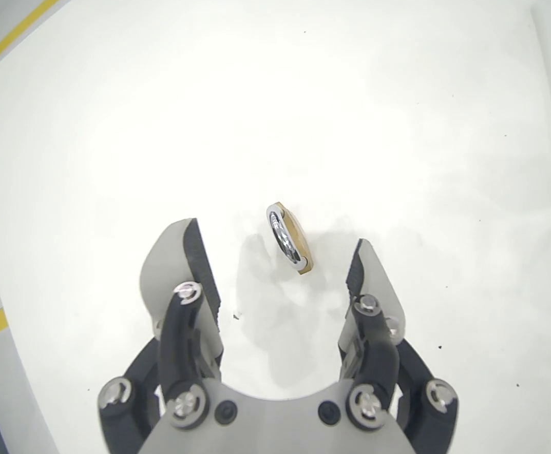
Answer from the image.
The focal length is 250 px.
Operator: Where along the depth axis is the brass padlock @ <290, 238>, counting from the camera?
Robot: Around 0.146 metres.
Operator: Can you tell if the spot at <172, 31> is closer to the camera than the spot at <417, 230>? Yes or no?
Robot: No.
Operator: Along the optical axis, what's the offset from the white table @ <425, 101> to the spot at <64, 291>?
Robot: Around 0.054 metres.
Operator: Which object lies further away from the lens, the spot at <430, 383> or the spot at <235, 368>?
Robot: The spot at <235, 368>.
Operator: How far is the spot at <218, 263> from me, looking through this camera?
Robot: Around 0.189 metres.
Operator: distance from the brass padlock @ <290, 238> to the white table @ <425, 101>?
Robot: Around 0.132 metres.
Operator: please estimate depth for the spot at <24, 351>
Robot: Around 0.226 metres.
